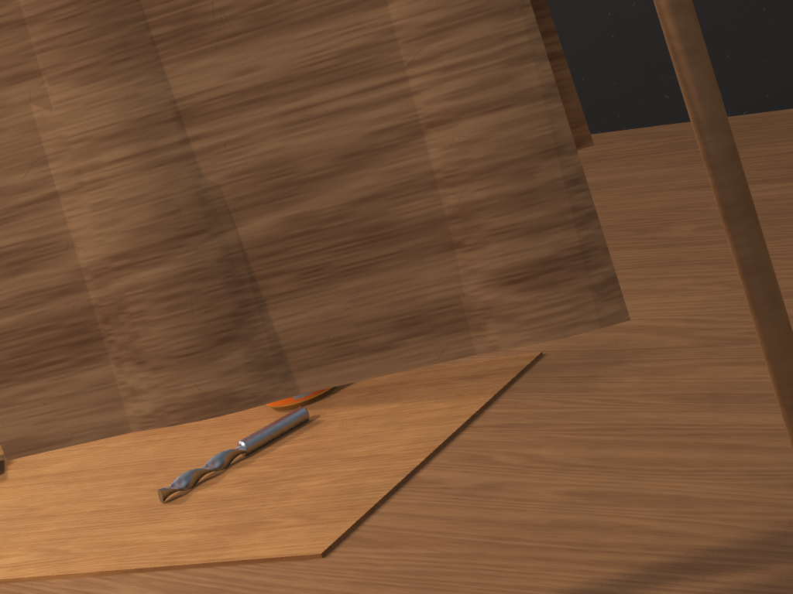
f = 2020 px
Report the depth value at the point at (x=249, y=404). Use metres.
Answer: About 0.809 m.
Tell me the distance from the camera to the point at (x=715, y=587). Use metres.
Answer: The depth is 0.847 m.
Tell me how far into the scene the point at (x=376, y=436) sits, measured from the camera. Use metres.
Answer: Its depth is about 1.186 m.
